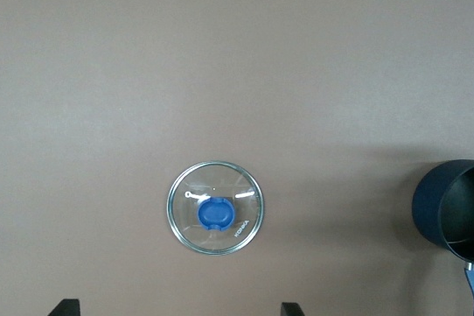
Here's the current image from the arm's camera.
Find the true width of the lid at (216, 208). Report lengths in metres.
Approximately 0.171 m
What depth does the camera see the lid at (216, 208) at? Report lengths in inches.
Approximately 21.4 in
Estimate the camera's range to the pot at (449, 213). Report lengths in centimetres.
Approximately 59.9 cm
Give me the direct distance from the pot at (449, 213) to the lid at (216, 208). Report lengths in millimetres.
Approximately 423 mm
